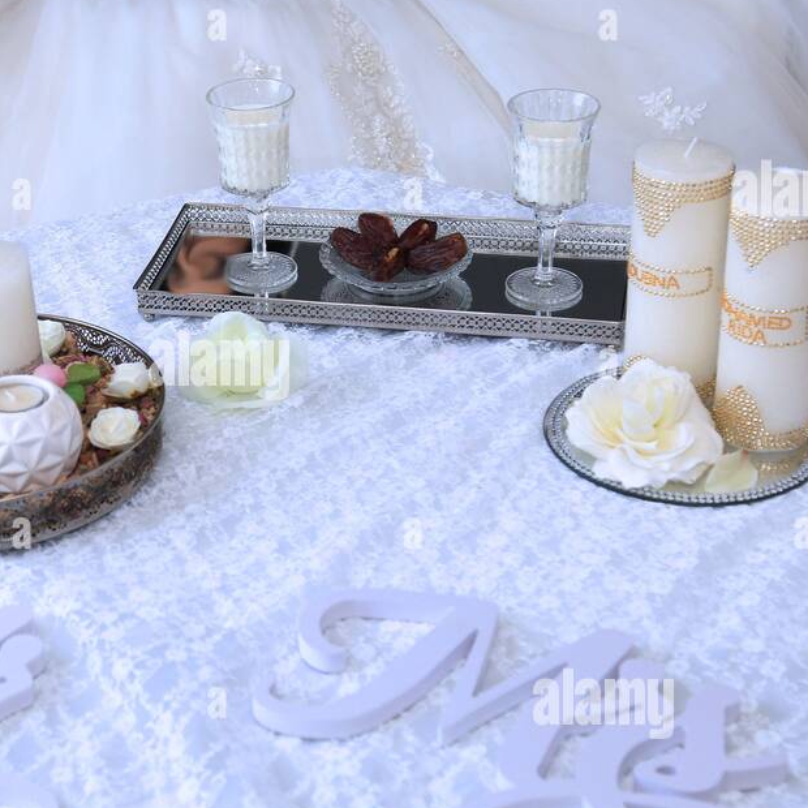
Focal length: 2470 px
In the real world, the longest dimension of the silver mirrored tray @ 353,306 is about 1.2ft.
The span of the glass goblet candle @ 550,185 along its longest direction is 0.6ft.
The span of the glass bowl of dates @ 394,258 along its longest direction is 0.4ft.
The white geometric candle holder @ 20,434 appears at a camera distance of 5.4ft.
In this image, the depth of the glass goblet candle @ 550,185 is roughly 6.2ft.
